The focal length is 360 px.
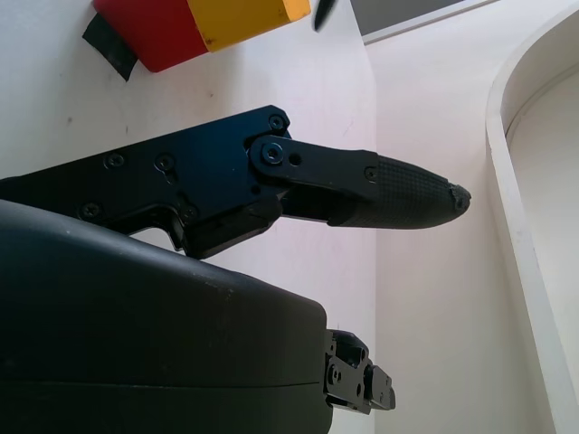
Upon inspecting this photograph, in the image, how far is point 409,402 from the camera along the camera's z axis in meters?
0.603

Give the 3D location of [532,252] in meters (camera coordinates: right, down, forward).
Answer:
(0.361, 0.054, 0.540)

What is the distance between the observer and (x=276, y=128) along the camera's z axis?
0.316 feet

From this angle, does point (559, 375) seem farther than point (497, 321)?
No

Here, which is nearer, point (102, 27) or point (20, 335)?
point (20, 335)

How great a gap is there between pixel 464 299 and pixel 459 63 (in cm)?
66.6

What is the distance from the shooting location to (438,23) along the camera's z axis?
106.7 cm

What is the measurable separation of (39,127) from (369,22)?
1199mm

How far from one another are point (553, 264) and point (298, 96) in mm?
588

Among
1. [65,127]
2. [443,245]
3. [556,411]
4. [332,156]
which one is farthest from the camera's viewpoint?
[443,245]

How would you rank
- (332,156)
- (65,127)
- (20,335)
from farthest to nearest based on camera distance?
(65,127) → (332,156) → (20,335)

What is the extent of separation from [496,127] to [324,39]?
393 millimetres

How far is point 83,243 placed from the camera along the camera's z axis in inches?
2.07

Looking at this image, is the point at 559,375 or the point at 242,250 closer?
the point at 242,250

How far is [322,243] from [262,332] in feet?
1.211

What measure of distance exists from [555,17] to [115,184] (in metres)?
1.108

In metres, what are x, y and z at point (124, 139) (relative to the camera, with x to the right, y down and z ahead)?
(-0.097, -0.044, 0.199)

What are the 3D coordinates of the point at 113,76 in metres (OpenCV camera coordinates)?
(-0.102, -0.079, 0.196)

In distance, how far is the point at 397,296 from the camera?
700 mm

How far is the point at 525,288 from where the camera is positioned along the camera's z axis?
518mm

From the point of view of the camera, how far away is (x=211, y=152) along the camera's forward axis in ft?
0.287

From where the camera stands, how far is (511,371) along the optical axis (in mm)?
566

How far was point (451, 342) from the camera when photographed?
62.2 centimetres
